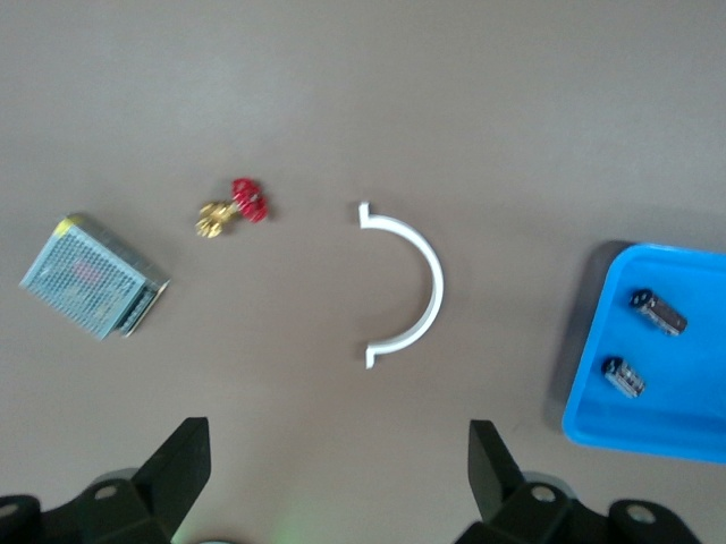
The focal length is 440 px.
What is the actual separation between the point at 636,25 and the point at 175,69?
48.9 centimetres

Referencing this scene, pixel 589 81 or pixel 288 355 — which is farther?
pixel 288 355

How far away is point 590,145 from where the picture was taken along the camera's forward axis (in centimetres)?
48.5

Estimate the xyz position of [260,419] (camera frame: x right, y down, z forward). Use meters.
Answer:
(-0.143, 0.192, 0.589)

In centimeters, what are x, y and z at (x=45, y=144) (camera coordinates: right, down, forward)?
(-36.4, -15.1, 49.5)

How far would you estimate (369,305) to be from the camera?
0.54 meters

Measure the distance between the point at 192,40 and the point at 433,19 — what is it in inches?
10.07

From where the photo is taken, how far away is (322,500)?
62.4 cm

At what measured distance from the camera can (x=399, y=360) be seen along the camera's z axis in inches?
22.08

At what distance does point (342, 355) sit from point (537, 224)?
28.5 centimetres

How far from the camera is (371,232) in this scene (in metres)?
0.52

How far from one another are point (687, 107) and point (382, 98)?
1.084ft

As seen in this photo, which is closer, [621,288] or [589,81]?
[589,81]

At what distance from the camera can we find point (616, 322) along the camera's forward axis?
539 mm

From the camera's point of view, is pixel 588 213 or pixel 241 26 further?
pixel 588 213

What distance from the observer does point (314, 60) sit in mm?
467

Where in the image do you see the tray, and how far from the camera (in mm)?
(692, 387), 563 mm

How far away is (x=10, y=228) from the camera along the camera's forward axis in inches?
20.57
